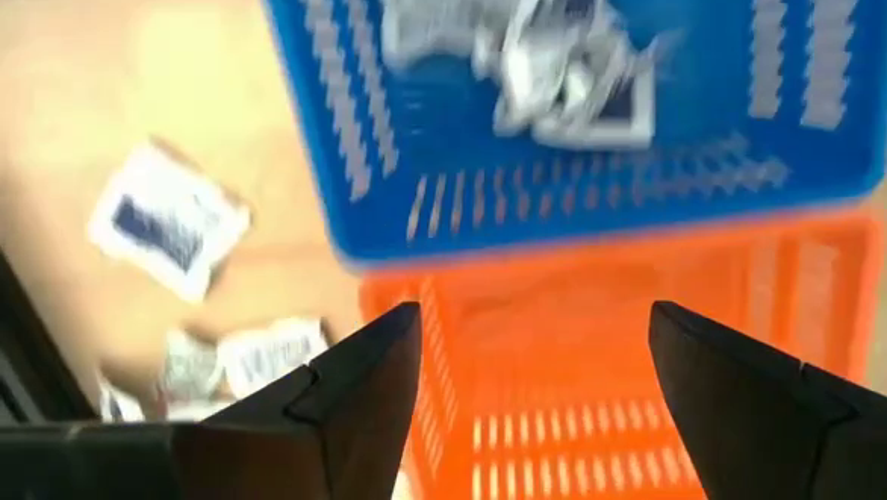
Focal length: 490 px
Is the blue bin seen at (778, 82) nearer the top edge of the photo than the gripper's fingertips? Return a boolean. True.
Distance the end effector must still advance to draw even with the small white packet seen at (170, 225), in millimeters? 86 mm.
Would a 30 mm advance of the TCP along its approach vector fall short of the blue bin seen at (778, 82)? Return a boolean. True
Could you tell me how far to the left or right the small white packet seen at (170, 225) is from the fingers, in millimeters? 137 mm left.
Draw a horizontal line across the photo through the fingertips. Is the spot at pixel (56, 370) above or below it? Below.
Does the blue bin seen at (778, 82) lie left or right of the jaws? Right.
